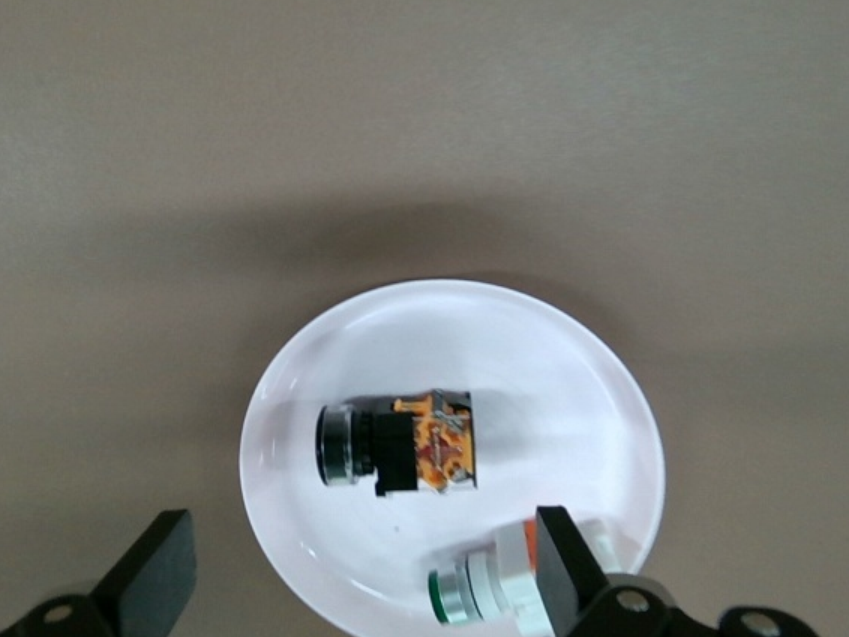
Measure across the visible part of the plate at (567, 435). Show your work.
True size ≈ 18.4 cm
Edges: (288, 584), (607, 347)
Apparent size = √((607 − 288)² + (584 − 347)²) = 397 px
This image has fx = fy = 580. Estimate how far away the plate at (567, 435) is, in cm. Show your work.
Depth = focal length × true size ÷ apparent size = 580 × 18.4 ÷ 397 = 26.9 cm
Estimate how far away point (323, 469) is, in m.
0.24
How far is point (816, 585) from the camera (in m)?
0.27
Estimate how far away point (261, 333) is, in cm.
26.6
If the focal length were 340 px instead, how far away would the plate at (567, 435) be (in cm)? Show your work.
Depth = focal length × true size ÷ apparent size = 340 × 18.4 ÷ 397 = 15.8 cm
